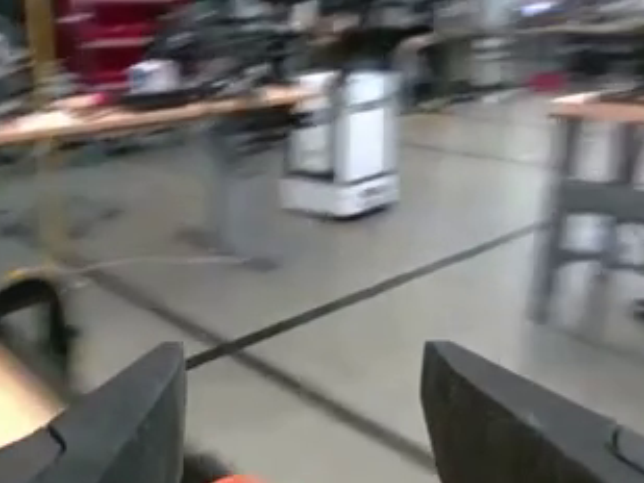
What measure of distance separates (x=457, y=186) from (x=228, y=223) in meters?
1.928

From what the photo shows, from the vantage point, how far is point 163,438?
0.083m

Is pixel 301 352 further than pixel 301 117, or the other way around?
pixel 301 117

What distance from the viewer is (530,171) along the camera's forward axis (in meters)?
4.905

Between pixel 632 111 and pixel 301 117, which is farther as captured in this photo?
pixel 301 117

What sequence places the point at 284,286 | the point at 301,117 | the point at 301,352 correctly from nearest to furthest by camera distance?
the point at 301,352, the point at 284,286, the point at 301,117

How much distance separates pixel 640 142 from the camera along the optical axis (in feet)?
8.502

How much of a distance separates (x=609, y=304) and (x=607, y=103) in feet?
3.072

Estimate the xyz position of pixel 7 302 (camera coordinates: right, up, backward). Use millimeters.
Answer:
(-297, -58, -602)

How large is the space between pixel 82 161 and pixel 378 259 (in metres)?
2.766

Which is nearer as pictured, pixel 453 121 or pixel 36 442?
pixel 36 442

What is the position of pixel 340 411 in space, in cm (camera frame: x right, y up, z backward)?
(5.0, -51.1, -203.9)

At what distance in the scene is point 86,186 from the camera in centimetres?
441.6

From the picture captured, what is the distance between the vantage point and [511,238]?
363.4cm

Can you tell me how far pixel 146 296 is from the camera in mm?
2790

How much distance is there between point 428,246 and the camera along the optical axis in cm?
345.2

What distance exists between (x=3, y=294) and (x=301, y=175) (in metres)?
3.302

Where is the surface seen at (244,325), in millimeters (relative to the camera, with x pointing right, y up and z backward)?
(-301, -322, -2553)

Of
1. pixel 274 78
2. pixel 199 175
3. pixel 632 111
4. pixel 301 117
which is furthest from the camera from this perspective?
pixel 199 175

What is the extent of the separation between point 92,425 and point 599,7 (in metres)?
5.610

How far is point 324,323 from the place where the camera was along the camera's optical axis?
260.0 centimetres

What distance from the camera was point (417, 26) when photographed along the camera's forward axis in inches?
159.11

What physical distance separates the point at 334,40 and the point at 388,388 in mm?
2149
